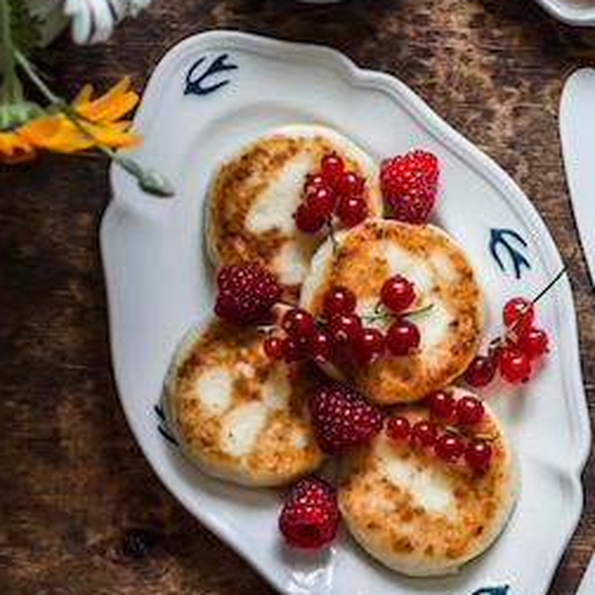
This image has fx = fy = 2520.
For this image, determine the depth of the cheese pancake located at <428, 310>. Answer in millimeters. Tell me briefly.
About 908mm from the camera.
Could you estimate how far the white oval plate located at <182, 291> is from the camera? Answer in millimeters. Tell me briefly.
929mm, roughly.
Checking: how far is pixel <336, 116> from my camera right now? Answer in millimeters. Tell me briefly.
Roughly 933mm.
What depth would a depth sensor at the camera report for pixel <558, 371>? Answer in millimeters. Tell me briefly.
Depth: 923mm.
